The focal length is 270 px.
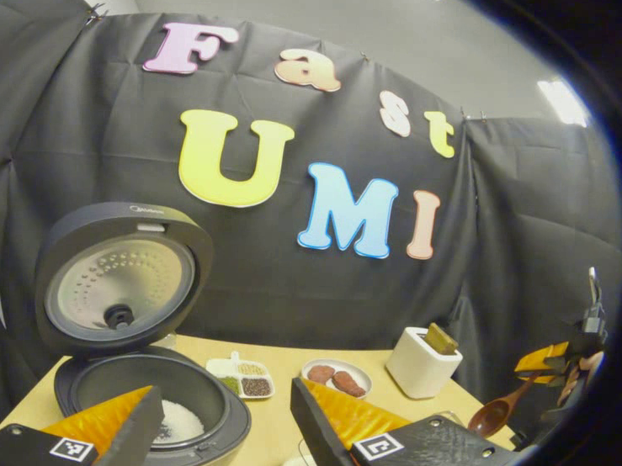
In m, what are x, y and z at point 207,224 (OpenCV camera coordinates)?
(-0.318, -0.035, 0.790)

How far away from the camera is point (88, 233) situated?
0.19 meters

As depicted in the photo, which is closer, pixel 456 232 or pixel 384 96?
pixel 384 96

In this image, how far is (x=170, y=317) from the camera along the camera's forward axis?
375 millimetres

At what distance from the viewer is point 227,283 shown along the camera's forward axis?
2.719ft

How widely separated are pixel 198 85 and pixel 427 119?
1056mm

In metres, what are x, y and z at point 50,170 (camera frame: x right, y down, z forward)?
(-0.788, -0.271, 0.534)

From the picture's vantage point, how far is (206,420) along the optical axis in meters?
0.30

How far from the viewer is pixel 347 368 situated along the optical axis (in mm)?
764

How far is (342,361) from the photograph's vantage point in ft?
2.64

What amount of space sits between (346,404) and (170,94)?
997mm

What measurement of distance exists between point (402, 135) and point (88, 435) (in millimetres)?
1299

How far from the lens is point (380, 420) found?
0.290 feet

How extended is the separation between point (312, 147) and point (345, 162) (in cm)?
13.9

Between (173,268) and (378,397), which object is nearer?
(173,268)

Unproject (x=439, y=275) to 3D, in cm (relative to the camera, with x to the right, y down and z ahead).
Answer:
(65.3, 20.8, 121.3)

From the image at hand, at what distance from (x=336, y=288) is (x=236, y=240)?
42.8cm

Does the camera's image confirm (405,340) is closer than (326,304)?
Yes

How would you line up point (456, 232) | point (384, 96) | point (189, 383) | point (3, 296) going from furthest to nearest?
point (456, 232) > point (384, 96) > point (3, 296) > point (189, 383)

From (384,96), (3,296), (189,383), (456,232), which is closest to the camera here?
(189,383)

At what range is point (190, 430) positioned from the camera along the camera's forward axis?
283 mm

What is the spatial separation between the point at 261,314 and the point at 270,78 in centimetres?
98.6

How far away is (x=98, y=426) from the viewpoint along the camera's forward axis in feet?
0.18
